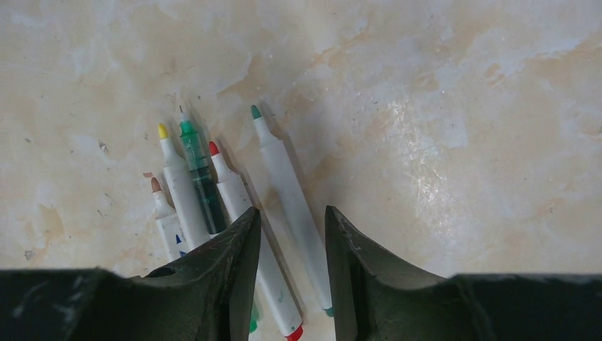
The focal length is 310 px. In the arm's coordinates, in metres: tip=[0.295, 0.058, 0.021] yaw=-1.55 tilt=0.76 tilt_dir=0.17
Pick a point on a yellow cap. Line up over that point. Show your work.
Yellow cap: pixel (164, 135)
Spot straight below the gripper: (294, 212)
Offset right in the picture: about -0.067 m
Offset up in the picture: about 0.037 m
Picture right, in the arm's axes = (cos(yaw), sin(yaw)) = (cos(-1.55), sin(-1.55)) = (0.021, -1.000)
Picture up, in the arm's axes = (-sin(yaw), cos(yaw)) = (1.000, 0.021)
Move = offset right * picture right + offset up * picture up = -0.067 * (0.021, -1.000) + 0.037 * (1.000, 0.021) = (0.036, 0.068) m
New position = tip + move = (0.295, 0.058) + (0.036, 0.068) = (0.331, 0.126) m
Distance to move = sqrt(0.036^2 + 0.068^2) = 0.077 m
Lined up to begin with (within 0.02 m)? 0.077 >= 0.02, so no
